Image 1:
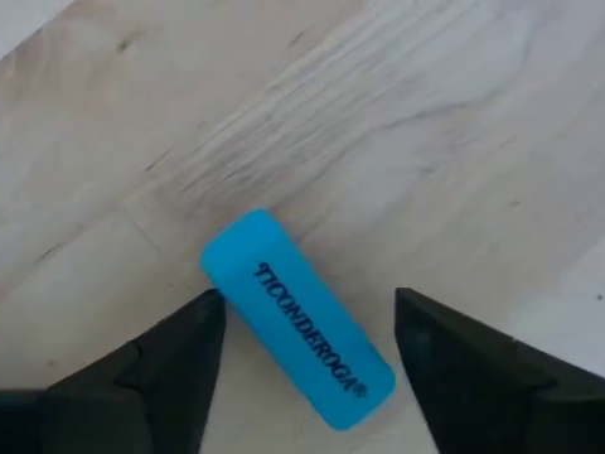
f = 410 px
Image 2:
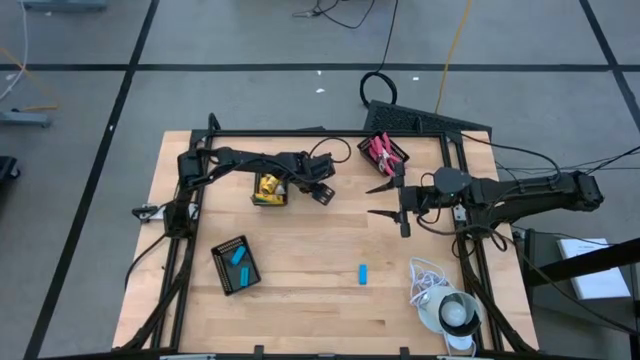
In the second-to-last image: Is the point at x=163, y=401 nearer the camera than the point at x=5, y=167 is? Yep
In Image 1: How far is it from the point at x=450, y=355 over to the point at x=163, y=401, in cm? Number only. 5.4
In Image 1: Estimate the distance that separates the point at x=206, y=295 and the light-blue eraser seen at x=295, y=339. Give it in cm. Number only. 2.5
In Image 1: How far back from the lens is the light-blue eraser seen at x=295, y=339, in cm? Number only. 8.7
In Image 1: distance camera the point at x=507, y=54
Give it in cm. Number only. 10.8
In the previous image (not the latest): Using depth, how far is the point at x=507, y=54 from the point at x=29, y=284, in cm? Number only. 13.2
